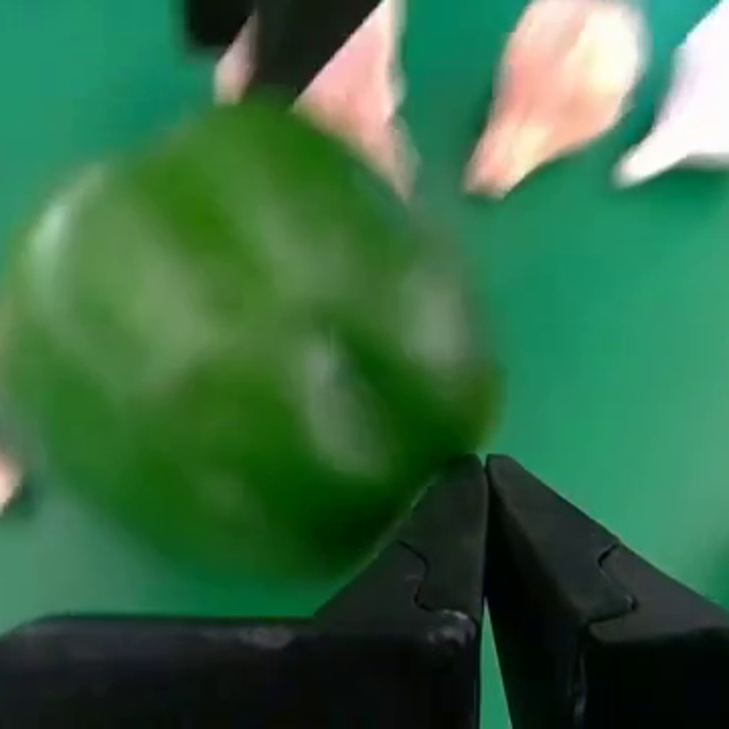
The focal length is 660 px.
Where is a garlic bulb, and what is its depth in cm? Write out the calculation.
Position in the image: (572, 67)
Edges: (497, 81), (619, 119)
Size in the image = √((619 − 497)² + (119 − 81)²) = 128 px
Real size ≈ 3.8 cm
Depth = focal length × real size / size in the image = 660 × 3.8 / 128 = 19.6 cm
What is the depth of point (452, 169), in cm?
20.3
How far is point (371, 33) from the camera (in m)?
0.183
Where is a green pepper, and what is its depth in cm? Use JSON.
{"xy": [239, 357], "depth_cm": 9.3}
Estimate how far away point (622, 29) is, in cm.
18.9
